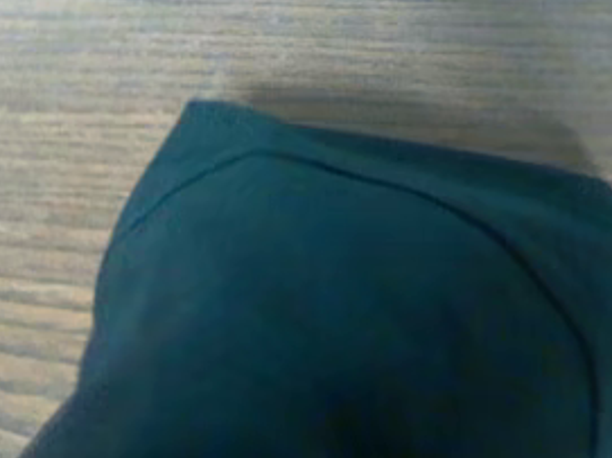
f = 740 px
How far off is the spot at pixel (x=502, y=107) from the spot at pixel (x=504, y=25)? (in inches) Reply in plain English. roughly 1.4 in
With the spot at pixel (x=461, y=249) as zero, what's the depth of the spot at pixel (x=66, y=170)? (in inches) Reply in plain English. 2.6 in farther.
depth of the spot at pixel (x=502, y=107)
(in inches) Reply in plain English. Roughly 10.7 in.
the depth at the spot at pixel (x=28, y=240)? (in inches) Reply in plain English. About 11.1 in.
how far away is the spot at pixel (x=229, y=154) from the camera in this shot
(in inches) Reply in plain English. Looks like 10.0 in.
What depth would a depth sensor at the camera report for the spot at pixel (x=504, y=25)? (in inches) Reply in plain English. I'd estimate 11.0 in.
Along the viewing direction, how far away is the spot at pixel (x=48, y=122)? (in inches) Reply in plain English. Approximately 11.7 in.
